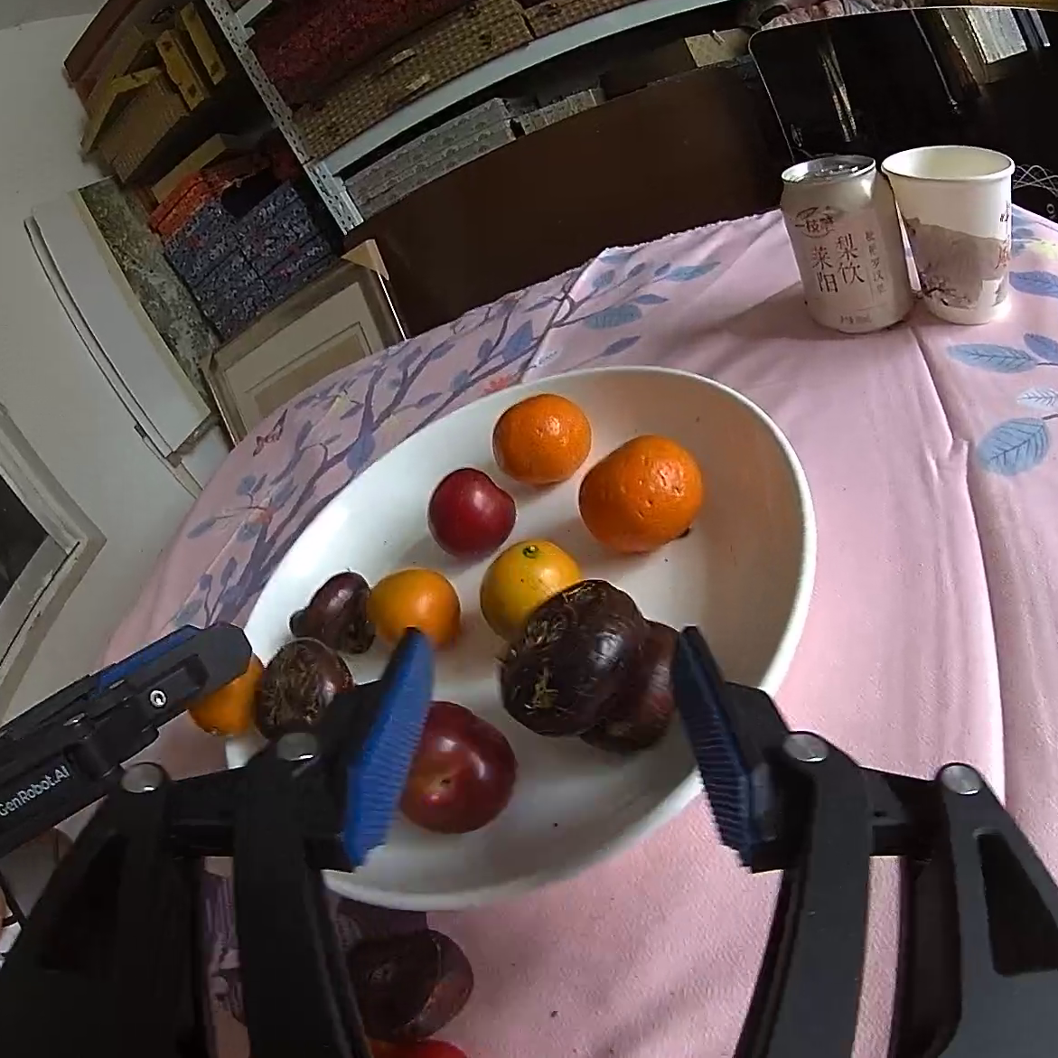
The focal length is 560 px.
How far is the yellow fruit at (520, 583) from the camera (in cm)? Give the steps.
Real size ~ 3.5 cm
Edges: (485, 617), (559, 548)
Size in pixels = sqrt((559 - 485)**2 + (617 - 548)**2) = 101 px
Distance from the camera = focal length * real size / size in pixels = 560 * 3.5 / 101 = 19.4 cm
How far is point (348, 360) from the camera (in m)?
1.19
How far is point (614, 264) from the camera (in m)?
0.48
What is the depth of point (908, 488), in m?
0.18
